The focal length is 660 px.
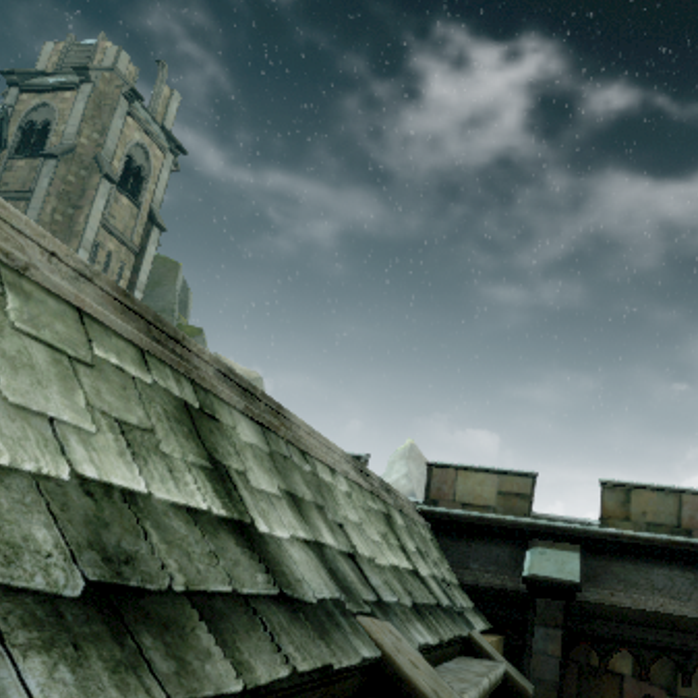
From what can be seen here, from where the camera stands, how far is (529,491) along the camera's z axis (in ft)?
43.0

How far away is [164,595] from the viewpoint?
2079 millimetres

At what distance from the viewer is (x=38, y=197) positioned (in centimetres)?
3113

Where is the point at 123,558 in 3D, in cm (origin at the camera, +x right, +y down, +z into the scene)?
(-66, 63, 198)

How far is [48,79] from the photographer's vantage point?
34.8 meters

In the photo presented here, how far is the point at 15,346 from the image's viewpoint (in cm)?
226

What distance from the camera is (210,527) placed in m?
2.75

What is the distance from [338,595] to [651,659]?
272 inches

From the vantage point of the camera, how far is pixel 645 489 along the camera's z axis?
40.8 feet

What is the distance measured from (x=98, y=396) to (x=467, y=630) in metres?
5.50

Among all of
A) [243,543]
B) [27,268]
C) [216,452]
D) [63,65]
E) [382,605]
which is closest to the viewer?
[27,268]

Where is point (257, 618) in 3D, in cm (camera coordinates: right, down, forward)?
(-34, 104, 251)

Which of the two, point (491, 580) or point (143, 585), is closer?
point (143, 585)

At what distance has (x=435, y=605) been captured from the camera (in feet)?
20.8

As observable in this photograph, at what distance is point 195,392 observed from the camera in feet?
11.7

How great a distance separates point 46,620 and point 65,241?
32.6 metres

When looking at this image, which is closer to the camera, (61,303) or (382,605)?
(61,303)

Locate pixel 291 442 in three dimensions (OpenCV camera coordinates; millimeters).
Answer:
(-403, 704, 4856)

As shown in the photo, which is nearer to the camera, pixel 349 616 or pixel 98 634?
pixel 98 634

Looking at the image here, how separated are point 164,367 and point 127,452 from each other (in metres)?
0.89

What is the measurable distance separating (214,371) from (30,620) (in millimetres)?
2797

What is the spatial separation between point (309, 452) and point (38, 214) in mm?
29318

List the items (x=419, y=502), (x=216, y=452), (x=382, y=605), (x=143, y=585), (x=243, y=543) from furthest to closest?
(x=419, y=502) > (x=382, y=605) > (x=216, y=452) > (x=243, y=543) > (x=143, y=585)
